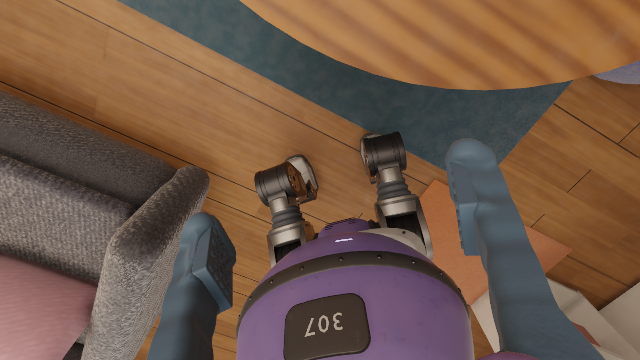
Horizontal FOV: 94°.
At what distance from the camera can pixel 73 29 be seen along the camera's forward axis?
3.476ft

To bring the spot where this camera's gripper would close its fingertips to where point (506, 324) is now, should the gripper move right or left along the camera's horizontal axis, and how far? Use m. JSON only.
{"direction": "right", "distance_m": 0.032}

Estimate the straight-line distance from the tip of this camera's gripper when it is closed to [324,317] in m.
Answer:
0.316

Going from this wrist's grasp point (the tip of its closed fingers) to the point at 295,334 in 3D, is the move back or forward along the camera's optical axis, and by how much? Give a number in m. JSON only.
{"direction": "forward", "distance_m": 0.263}

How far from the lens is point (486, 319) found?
154.6cm

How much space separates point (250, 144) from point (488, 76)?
0.992m

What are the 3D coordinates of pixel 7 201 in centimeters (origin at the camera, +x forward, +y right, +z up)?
(87.6, -91.8, -6.3)

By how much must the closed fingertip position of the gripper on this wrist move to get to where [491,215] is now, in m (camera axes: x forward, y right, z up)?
(-0.051, 0.043, 0.001)

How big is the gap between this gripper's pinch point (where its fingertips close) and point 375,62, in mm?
326

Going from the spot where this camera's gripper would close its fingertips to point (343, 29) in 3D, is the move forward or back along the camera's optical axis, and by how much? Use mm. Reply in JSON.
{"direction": "forward", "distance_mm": 251}

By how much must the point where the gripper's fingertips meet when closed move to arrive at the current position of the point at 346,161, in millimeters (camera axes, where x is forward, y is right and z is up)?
(1148, 109, 90)

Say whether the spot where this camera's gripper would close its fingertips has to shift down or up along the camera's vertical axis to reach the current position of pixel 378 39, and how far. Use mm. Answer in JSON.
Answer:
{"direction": "up", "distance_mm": 195}

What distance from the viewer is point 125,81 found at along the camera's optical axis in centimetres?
114.0

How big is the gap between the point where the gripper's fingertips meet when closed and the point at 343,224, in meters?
0.712

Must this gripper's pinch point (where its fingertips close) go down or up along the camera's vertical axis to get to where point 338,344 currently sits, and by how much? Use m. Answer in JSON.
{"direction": "down", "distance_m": 0.193}

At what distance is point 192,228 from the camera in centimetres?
12.6

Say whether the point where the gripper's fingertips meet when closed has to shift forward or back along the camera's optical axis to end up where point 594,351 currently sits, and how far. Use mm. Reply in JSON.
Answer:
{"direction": "back", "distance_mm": 85}

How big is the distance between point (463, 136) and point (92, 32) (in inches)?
56.83

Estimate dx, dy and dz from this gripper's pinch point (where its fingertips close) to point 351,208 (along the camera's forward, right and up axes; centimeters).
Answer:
(125.9, 14.2, -12.3)

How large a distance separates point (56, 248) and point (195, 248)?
1.174 meters
